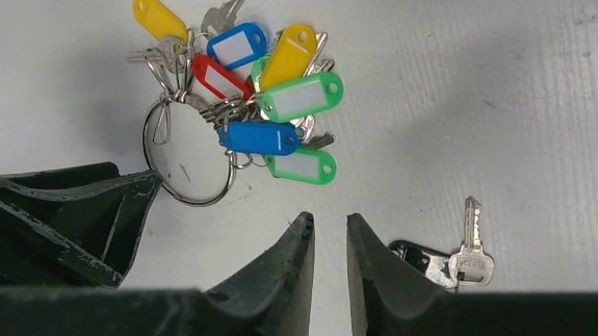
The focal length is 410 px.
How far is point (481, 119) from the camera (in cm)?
21.3
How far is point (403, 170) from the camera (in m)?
0.237
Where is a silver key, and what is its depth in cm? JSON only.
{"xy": [218, 21], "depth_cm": 25.4}
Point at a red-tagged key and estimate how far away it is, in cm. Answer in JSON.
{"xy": [211, 75], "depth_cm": 26.2}
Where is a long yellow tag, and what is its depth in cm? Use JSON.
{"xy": [292, 55], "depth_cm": 23.4}
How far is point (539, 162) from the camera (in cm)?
20.8
